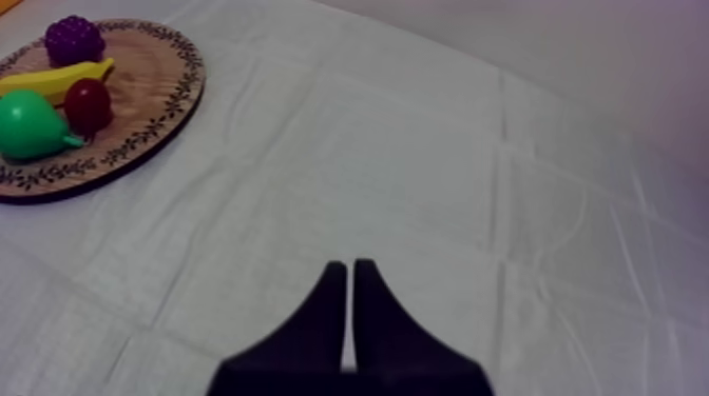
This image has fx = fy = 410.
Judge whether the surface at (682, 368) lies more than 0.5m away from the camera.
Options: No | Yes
No
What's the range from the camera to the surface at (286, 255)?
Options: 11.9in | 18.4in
11.9in
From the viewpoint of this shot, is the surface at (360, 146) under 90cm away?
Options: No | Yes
Yes
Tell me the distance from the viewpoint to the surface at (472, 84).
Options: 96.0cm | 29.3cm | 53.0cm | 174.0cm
53.0cm
